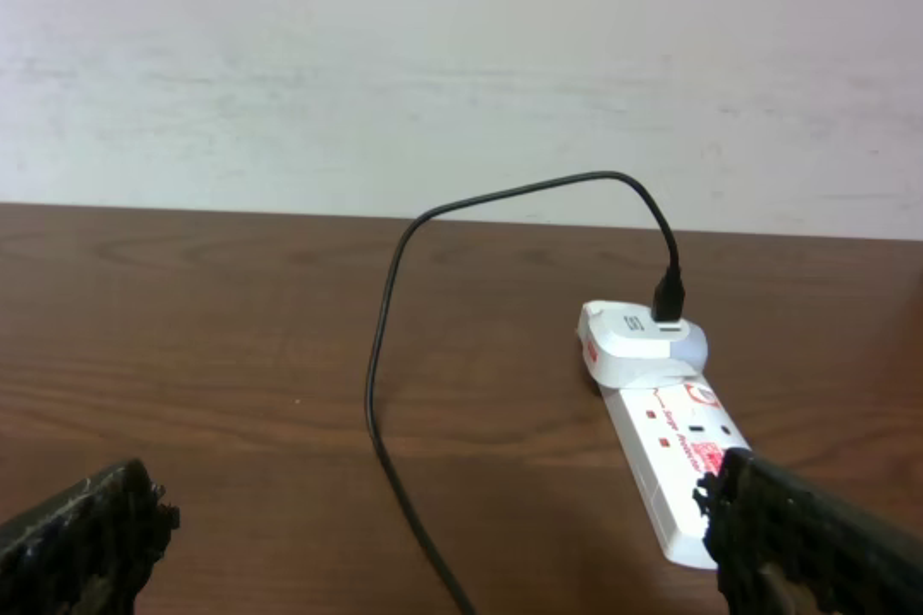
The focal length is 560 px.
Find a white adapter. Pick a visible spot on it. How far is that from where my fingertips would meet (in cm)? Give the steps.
Where the fingertips would meet: pixel (421, 508), depth ≈ 9.5 cm
White adapter: pixel (645, 356), depth ≈ 32.6 cm
Ahead = object depth - fingertip depth = 32.6 - 9.5 = 23.1 cm
Right of the fingertips ≈ 13.1 cm
Down from the fingertips ≈ -0.5 cm
Straight-line distance = sqrt(ahead^2 + right^2 + down^2) = sqrt(23.1^2 + 13.1^2 + (-0.5)^2) = 26.6 cm
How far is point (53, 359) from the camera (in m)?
0.392
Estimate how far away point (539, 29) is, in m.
0.514
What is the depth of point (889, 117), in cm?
54.9
